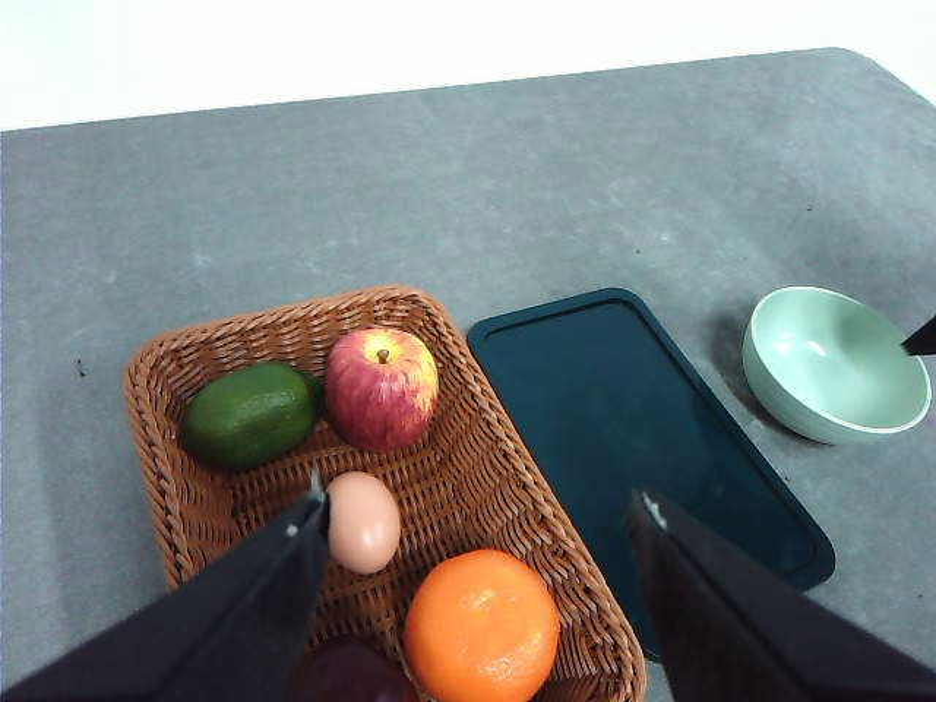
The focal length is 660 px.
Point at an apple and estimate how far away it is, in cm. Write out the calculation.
Pixel: (382, 376)
Edges: (381, 328), (381, 451)
Span in the image = 451 - 328 = 123 px
Actual span ≈ 7.7 cm
Depth = focal length × actual span / span in the image = 660 × 7.7 / 123 = 41.3 cm
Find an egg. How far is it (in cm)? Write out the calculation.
Pixel: (366, 515)
Edges: (363, 472), (365, 573)
Span in the image = √((365 - 363)² + (573 - 472)²) = 101 px
Actual span ≈ 5.6 cm
Depth = focal length × actual span / span in the image = 660 × 5.6 / 101 = 36.6 cm
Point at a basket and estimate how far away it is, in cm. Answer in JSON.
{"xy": [470, 489], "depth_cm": 41.6}
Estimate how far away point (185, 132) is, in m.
0.633
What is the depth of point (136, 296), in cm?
49.9
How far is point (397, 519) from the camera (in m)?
0.376
